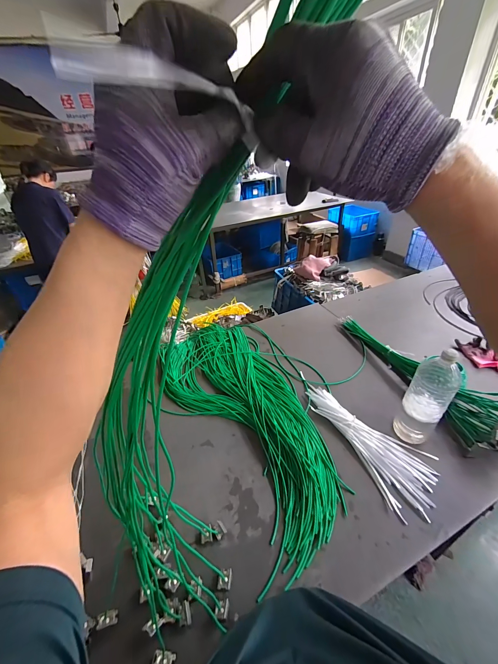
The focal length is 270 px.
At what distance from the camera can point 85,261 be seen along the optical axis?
0.177 meters

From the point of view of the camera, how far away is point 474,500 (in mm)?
673

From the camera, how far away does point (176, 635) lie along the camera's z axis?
525 millimetres

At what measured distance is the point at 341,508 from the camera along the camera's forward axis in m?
0.681

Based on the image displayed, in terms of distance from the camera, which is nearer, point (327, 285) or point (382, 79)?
point (382, 79)

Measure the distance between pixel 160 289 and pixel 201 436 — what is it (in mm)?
708

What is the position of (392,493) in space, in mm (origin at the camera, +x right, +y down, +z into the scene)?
(365, 411, 700)

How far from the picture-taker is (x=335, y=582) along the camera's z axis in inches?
22.86

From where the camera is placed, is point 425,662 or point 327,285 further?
point 327,285

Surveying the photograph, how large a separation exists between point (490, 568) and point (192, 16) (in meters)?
1.818

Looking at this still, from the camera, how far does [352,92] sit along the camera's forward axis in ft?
0.451

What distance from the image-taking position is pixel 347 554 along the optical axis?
0.615 meters

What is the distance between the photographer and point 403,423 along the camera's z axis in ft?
2.642

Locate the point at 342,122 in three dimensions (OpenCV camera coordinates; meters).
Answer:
(0.049, -0.110, 0.144)

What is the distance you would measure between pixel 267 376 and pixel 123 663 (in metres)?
0.758

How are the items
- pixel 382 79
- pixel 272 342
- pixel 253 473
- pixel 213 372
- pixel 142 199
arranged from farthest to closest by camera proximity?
1. pixel 272 342
2. pixel 213 372
3. pixel 253 473
4. pixel 142 199
5. pixel 382 79

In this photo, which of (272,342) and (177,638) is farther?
(272,342)

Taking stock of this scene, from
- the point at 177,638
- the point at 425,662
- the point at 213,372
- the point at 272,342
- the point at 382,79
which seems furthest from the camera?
the point at 272,342

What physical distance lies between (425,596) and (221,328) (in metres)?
1.335

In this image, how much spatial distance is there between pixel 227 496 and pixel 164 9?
0.839m

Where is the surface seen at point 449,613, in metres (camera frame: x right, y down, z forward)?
(0.748, 1.050, 1.025)

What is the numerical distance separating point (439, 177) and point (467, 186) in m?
0.015

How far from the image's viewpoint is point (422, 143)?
145mm
